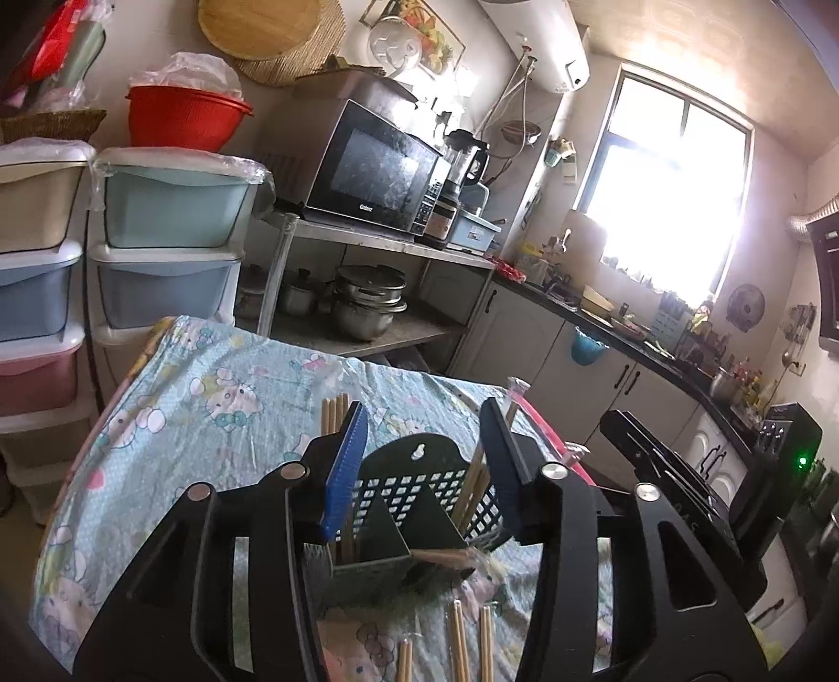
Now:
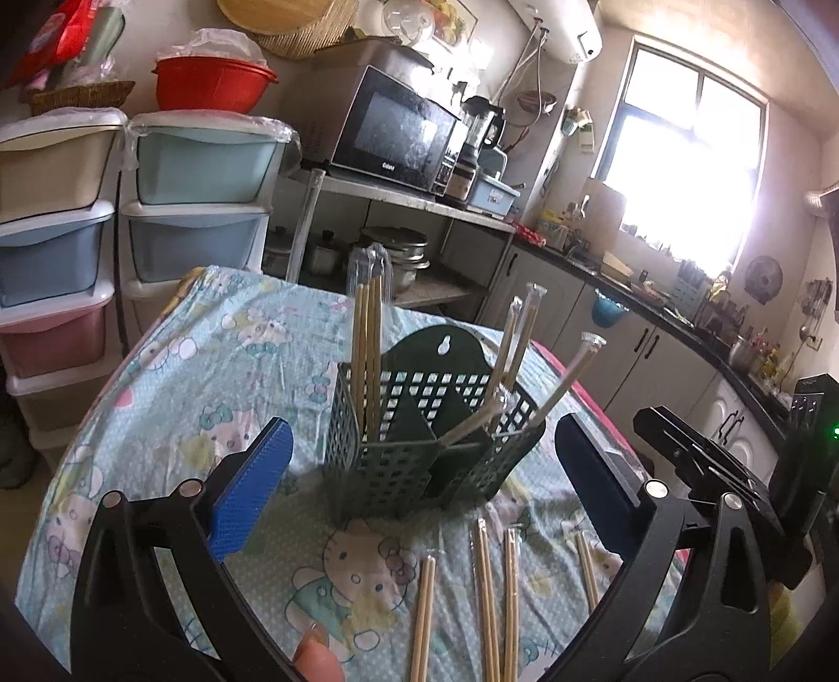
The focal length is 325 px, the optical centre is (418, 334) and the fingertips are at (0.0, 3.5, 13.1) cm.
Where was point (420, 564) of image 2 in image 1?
[398, 647]
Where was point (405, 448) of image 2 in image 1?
[378, 564]
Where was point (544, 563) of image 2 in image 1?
[519, 635]
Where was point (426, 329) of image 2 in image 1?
[399, 439]
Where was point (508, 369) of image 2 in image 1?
[485, 462]
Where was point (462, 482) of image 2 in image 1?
[438, 571]
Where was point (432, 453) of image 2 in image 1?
[406, 564]
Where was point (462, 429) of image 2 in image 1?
[435, 539]
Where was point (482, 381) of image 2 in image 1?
[458, 475]
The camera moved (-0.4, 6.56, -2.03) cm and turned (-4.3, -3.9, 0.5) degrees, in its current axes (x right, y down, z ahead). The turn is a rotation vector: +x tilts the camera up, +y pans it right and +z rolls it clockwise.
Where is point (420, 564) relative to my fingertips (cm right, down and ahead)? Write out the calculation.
In image 1: (398, 647)
Lens distortion: too large to triangulate
Depth by eye ≈ 22.2 cm
Right of the camera ≈ 0.2 cm
Down from the camera ≈ 19.3 cm
Offset = (right, down, depth) - fingertips = (0.2, 19.3, 22.2) - (0.0, 3.5, 13.1) = (0.2, 15.8, 9.1) cm
Is that point where the fingertips would close? no
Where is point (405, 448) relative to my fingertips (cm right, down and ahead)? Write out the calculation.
In image 1: (378, 564)
Lens distortion: too large to triangulate
Depth by eye ≈ 21.2 cm
Right of the camera ≈ -0.9 cm
Down from the camera ≈ 7.8 cm
Offset = (right, down, depth) - fingertips = (-0.9, 7.8, 21.2) - (0.0, 3.5, 13.1) = (-0.9, 4.3, 8.1) cm
Is that point where the fingertips would close? no
